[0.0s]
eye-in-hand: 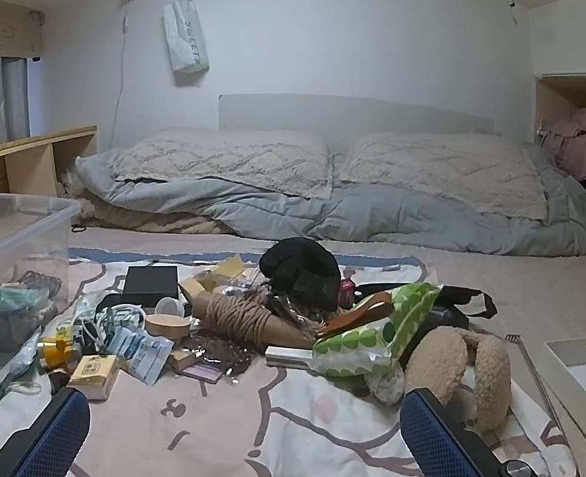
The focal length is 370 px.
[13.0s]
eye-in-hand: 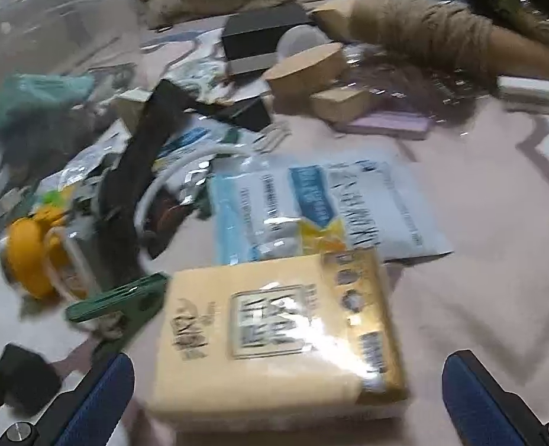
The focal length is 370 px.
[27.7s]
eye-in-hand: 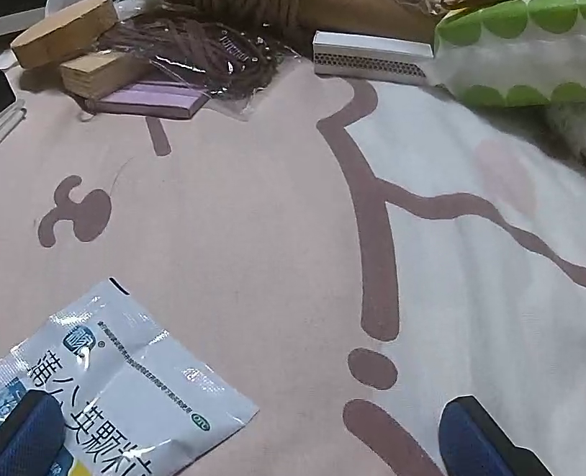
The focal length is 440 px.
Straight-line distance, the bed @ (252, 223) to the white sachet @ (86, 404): 0.08 metres.
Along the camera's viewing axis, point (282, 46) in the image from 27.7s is 0.24 metres out.
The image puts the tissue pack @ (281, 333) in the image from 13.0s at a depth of 0.10 metres.
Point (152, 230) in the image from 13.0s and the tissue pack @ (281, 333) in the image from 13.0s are 0.12 metres apart.
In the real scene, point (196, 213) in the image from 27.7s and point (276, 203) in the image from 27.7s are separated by 0.03 metres, point to point.
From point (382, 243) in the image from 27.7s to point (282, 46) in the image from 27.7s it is 0.15 metres.
